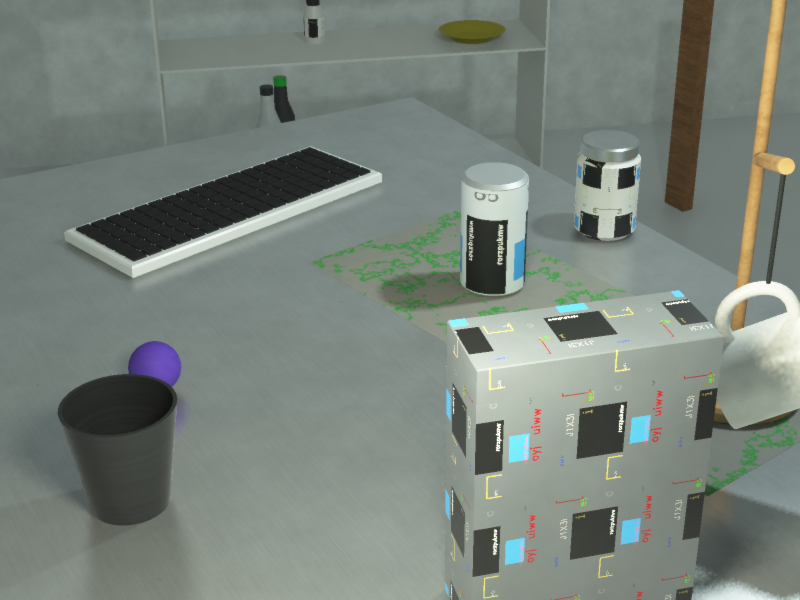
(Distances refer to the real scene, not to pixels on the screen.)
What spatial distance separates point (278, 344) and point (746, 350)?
45.5 centimetres

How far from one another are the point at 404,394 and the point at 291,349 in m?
0.133

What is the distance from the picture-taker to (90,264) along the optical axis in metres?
1.363

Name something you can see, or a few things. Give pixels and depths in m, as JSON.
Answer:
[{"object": "keyboard", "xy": [220, 210], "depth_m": 1.442}, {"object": "can", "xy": [493, 229], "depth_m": 1.247}]

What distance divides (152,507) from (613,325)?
1.281 ft

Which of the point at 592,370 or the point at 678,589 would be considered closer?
the point at 592,370

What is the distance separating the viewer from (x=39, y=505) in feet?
3.251

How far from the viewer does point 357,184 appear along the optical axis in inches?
59.91

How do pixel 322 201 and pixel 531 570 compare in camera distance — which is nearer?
pixel 531 570

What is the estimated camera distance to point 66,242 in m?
1.412

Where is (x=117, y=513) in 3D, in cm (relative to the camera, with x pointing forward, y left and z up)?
(96.1, 21.1, -16.0)

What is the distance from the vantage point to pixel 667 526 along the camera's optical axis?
0.840m

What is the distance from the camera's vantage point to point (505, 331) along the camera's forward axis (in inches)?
30.97

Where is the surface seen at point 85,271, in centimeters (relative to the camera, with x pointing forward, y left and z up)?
(134.8, 33.0, 3.0)

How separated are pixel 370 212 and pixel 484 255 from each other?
0.250 metres

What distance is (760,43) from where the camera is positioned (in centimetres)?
408.2

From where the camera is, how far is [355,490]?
100.4 centimetres

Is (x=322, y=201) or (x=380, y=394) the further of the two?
(x=322, y=201)
